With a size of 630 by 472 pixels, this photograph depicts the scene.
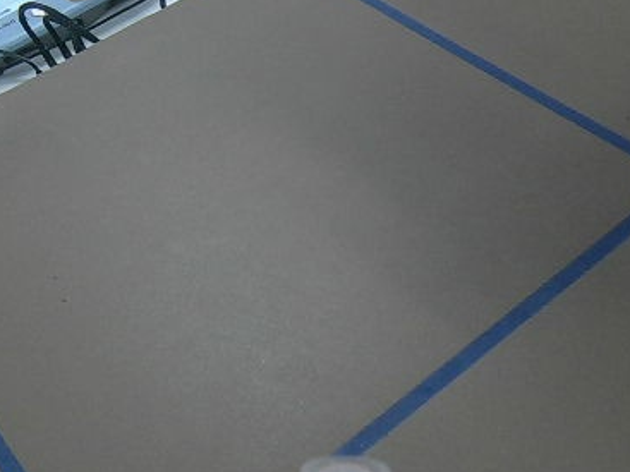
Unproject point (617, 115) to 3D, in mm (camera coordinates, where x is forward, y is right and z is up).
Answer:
(525, 194, 77)

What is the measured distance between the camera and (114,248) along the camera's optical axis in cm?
49.0

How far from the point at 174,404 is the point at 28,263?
5.80 inches

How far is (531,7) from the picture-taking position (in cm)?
61.1

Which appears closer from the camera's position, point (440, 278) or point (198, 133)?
point (440, 278)

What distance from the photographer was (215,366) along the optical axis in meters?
0.424

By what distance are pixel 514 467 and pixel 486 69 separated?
30.0 centimetres

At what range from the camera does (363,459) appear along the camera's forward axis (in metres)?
0.381

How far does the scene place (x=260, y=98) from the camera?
0.572 m

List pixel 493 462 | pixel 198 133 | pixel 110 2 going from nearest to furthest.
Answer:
pixel 493 462 < pixel 198 133 < pixel 110 2

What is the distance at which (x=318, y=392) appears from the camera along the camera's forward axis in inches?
16.07

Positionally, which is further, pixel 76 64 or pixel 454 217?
pixel 76 64

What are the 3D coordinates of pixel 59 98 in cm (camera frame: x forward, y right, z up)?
(59.5, -19.0, 10.2)

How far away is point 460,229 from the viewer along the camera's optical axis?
47.3 cm

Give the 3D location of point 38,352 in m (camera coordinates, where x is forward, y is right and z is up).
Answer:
(0.442, -0.156, -0.066)

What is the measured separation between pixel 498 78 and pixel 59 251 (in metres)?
0.316

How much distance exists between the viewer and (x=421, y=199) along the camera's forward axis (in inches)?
19.37

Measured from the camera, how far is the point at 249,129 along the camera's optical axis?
0.551 meters

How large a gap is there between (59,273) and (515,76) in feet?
1.087

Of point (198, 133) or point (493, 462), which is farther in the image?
point (198, 133)

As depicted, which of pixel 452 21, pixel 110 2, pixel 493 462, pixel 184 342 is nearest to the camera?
pixel 493 462

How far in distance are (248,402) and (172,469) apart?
51mm

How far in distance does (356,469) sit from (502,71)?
45.6 cm
